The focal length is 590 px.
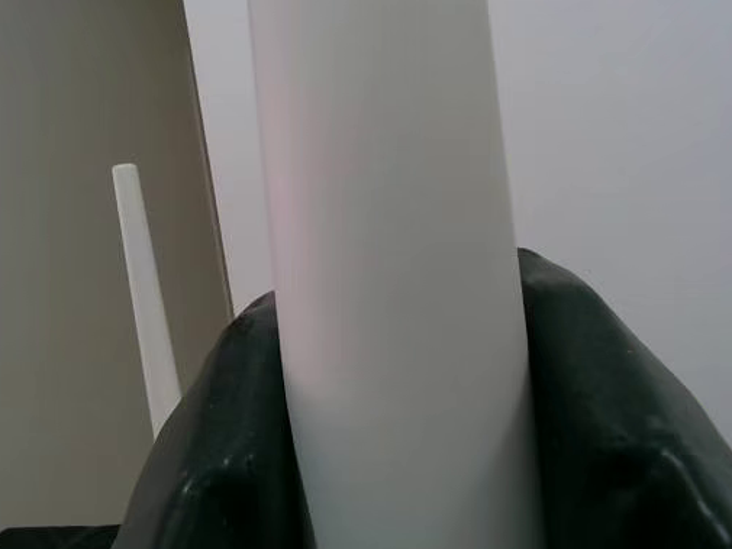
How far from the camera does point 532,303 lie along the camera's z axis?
7.1 cm

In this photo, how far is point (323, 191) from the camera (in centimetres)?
6.4

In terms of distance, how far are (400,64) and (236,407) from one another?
40 millimetres

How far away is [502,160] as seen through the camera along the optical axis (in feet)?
0.231

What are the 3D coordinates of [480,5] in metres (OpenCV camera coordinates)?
(0.013, -0.032, 0.067)

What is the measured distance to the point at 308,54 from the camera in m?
0.063

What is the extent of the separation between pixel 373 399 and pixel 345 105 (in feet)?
0.105

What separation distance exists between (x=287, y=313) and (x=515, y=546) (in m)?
0.037

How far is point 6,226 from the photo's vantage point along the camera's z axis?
31.17 inches

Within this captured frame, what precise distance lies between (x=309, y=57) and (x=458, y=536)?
0.055m

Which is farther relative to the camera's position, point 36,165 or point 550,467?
point 36,165

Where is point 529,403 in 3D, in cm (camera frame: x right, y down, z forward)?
(1.9, 1.5, 6.8)

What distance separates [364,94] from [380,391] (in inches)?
1.27

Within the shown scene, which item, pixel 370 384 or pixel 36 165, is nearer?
pixel 370 384

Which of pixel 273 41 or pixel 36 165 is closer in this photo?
pixel 273 41

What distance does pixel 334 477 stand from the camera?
0.066 metres

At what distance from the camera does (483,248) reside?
6.7 cm

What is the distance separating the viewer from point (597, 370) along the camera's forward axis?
0.197ft

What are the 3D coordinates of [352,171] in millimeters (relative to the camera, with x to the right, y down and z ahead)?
(-1, -11, 63)

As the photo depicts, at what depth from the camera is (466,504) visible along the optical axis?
6.6cm
